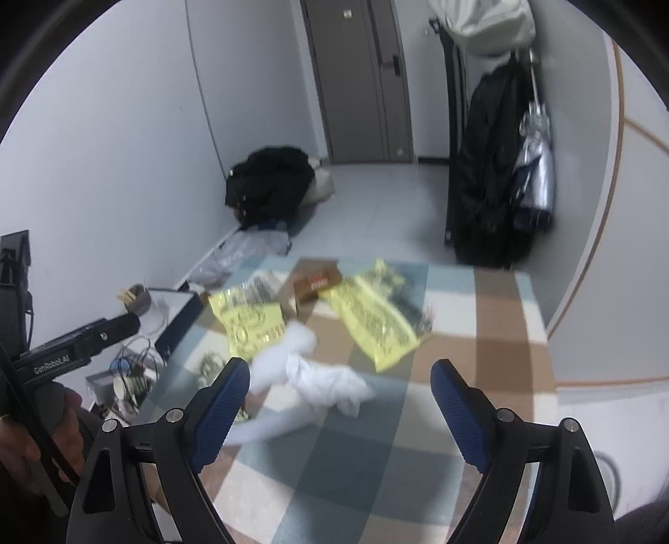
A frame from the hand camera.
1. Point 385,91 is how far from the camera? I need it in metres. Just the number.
1.731
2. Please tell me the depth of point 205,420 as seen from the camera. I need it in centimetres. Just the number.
6.6
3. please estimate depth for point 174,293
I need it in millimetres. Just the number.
780
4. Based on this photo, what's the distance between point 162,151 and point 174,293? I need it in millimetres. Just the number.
619
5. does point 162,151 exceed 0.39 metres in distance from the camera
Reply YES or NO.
YES.
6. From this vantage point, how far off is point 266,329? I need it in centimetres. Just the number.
26.6
